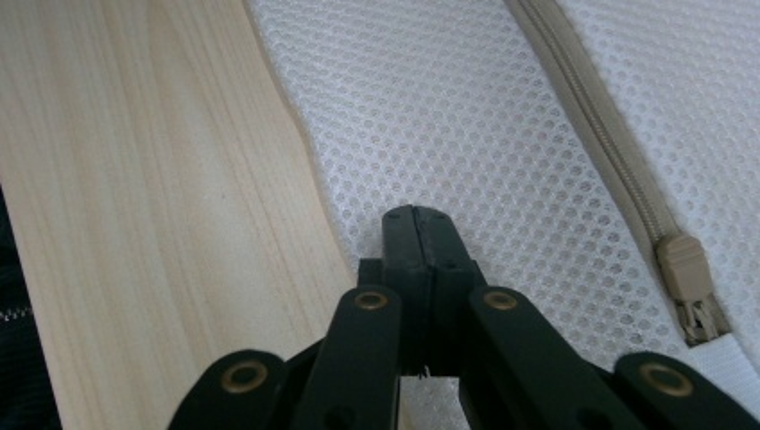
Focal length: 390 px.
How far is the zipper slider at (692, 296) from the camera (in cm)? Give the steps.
Actual span ≈ 2.9 cm
Endpoints: (675, 236), (706, 341)
Span in the image = sqrt((706 - 675)^2 + (341 - 236)^2) = 109 px
Depth = focal length * actual span / span in the image = 390 * 2.9 / 109 = 10.4 cm
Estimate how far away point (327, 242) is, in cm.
11.7
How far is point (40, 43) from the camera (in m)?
0.137
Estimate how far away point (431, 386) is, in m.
0.099
